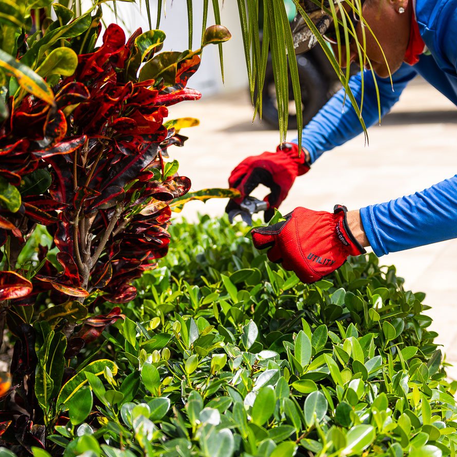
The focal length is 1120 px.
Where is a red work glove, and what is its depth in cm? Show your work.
Position in the image: (309, 242)
Edge pixels: (253, 242), (361, 245)
Size in pixels = √((361 − 253)² + (245 − 242)²) = 108 px
Physical size ≈ 17.5 cm
Distance = focal length × physical size / size in pixels = 1120 × 17.5 / 108 = 181.5 cm
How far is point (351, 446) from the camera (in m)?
1.426
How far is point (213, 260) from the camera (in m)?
2.139
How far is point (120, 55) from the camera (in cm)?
162.8
